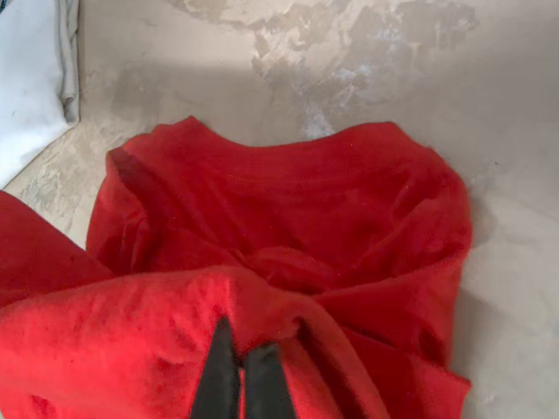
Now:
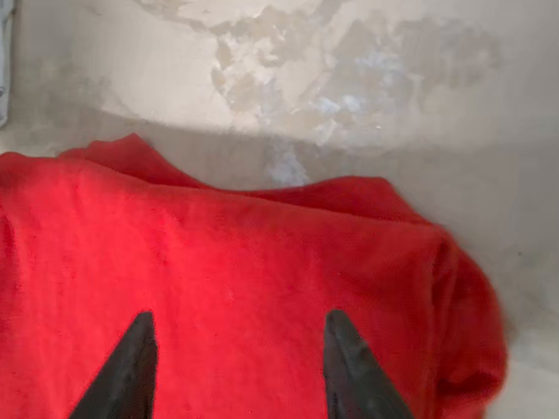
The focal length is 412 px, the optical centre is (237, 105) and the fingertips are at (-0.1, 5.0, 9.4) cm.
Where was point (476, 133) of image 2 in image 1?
[460, 80]
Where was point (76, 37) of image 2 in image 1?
[134, 45]
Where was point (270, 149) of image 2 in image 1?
[303, 114]
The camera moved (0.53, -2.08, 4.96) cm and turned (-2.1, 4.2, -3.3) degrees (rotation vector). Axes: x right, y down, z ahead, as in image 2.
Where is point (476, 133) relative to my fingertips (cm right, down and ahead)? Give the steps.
In image 1: (460, 80)
Lens distortion: small
Corrected for the turn = (460, 80) rotated by (2.1, -4.2, 3.3) degrees = (424, 78)
Parallax in y = 78 - 133 = -55 px
Pixels from centre = 78 - 105 = -27 px
Depth = (focal length * move down - pixels from centre * move ahead) / parallax = (412 * (-2.08) - (-27) * 4.96) / (-55) = (-856.96 - (-133.92)) / (-55) = -723.04 / (-55) = 13.1 cm
Right of the camera = (x - centre x) * depth / focal length = (476 - 237) * 13.1 / 412 = 7.6 cm
Down from the camera = (y - centre y) * depth / focal length = (133 - 105) * 13.1 / 412 = 0.9 cm
Offset = (right, down, depth) - fingertips = (7.6, 0.9, 13.1) - (-0.1, 5.0, 9.4) = (7.7, -4.1, 3.7) cm
Between the fingers? no
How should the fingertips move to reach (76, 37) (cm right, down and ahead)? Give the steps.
In image 1: (134, 45)
Lens distortion: small
Corrected for the turn = (134, 45) rotated by (2.1, -4.2, 3.3) degrees = (105, 21)
Parallax in x = 105 - 76 = 29 px
Pixels from centre = 105 - 237 = -132 px
Depth = (focal length * move right - pixels from centre * move ahead) / parallax = (412 * 0.53 - (-132) * 4.96) / 29 = (218.36 - (-654.72)) / 29 = 873.08 / 29 = 30.1 cm
Right of the camera: about -11.8 cm
Down from the camera: about -4.7 cm
Offset = (right, down, depth) - fingertips = (-11.8, -4.7, 30.1) - (-0.1, 5.0, 9.4) = (-11.7, -9.7, 20.7) cm
Between the fingers? no
